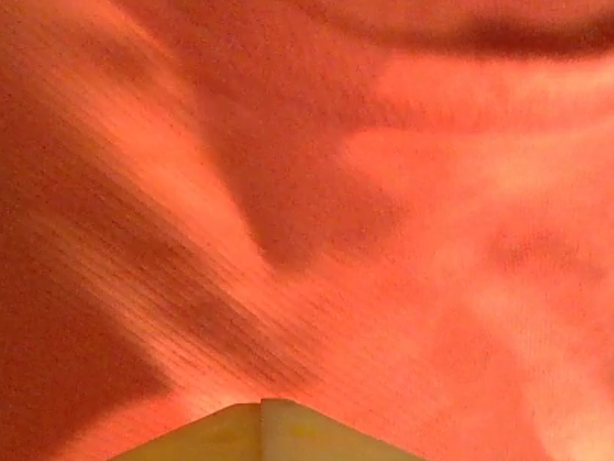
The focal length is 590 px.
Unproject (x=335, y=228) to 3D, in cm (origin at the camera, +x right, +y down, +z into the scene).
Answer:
(0.6, -0.1, 12.1)

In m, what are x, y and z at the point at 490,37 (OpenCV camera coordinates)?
(0.037, -0.039, 0.122)

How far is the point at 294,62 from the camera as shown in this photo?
107 millimetres

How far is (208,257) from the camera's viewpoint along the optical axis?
4.34 inches

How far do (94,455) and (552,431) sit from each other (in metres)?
0.123

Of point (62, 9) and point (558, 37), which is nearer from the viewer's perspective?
point (62, 9)

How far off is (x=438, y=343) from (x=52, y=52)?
0.106 metres

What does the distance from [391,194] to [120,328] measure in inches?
2.39

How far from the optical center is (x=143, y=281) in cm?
10.6

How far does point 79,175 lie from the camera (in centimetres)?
9.6

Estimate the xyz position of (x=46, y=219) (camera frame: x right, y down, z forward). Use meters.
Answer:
(-0.044, -0.002, 0.096)

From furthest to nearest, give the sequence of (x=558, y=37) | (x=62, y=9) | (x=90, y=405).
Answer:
1. (x=558, y=37)
2. (x=90, y=405)
3. (x=62, y=9)

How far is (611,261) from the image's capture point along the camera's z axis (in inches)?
6.30

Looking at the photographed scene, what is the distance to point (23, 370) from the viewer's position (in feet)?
0.332

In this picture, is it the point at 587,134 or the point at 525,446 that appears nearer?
the point at 587,134

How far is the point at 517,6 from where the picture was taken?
12.4 cm

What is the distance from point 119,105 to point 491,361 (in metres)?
0.111

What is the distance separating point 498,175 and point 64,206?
9.2 cm

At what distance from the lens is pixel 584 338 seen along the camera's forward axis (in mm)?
165

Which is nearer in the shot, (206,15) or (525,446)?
(206,15)

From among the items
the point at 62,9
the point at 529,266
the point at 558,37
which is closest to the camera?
the point at 62,9

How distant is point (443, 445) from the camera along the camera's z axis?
0.155m
